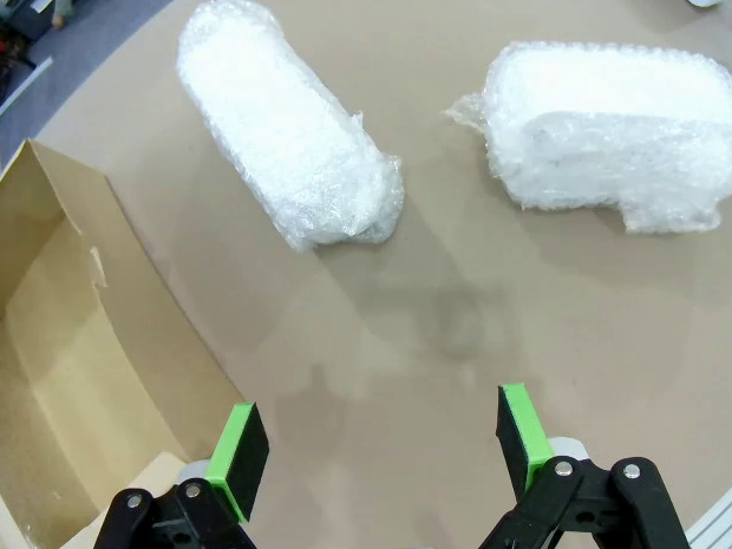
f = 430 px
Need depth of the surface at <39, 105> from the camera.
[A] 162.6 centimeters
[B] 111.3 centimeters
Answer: [A]
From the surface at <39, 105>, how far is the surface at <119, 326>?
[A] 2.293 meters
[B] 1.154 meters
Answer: [A]
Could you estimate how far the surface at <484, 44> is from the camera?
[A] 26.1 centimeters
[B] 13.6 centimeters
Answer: [A]
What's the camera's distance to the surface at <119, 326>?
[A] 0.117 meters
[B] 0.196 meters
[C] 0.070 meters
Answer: [B]
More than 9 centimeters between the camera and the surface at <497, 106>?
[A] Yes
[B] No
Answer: [A]
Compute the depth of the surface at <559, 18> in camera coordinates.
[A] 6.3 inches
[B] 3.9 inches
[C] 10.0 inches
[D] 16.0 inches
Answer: [C]
